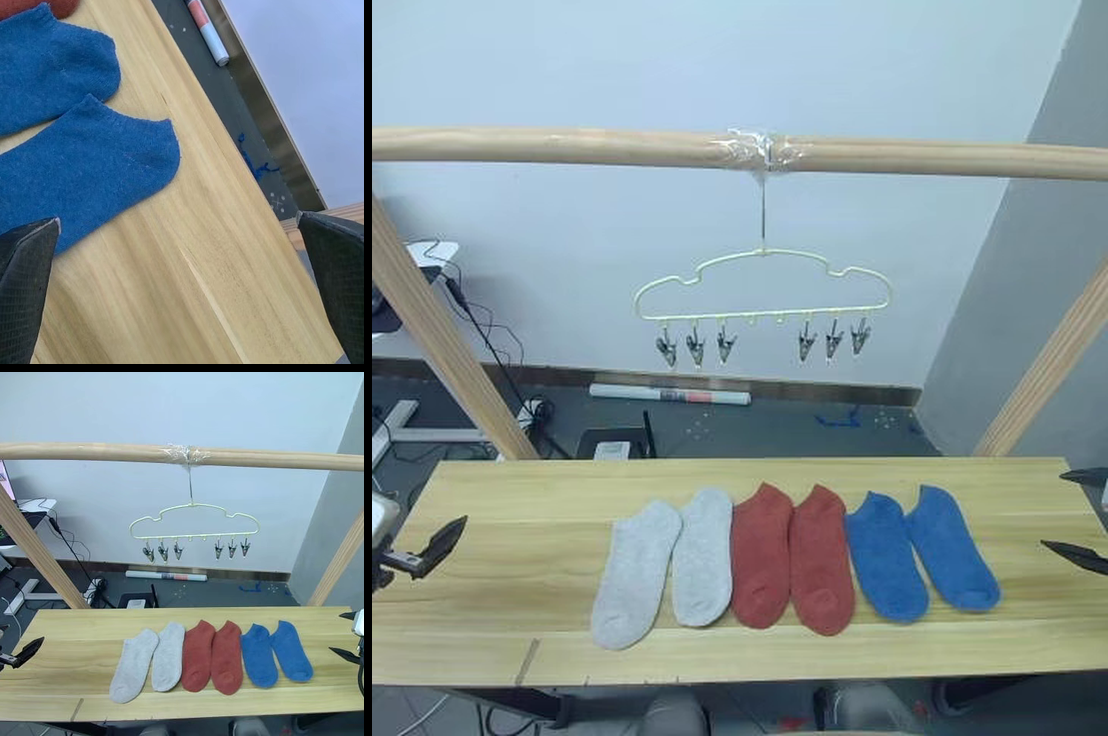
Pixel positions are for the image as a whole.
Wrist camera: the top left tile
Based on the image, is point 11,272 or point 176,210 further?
point 176,210

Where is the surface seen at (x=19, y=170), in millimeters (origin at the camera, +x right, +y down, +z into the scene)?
(-105, -8, 216)

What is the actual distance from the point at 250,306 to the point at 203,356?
0.055m

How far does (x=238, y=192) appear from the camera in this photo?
30.7 centimetres

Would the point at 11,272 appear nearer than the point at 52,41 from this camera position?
Yes

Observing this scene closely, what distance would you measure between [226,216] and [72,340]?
0.151 metres

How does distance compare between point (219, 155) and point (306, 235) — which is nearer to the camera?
point (306, 235)

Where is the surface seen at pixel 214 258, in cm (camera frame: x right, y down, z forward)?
(2.5, 6.0, 27.6)

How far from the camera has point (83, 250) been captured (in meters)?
0.231

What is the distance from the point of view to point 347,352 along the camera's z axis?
0.082 metres

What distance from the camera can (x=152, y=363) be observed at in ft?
0.756

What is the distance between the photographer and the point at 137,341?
23.1 cm

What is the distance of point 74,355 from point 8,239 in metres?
0.169

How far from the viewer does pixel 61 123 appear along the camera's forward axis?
9.57 inches

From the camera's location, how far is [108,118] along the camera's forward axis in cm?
26.6

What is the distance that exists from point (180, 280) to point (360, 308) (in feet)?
0.627

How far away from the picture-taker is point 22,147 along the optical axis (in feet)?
0.727
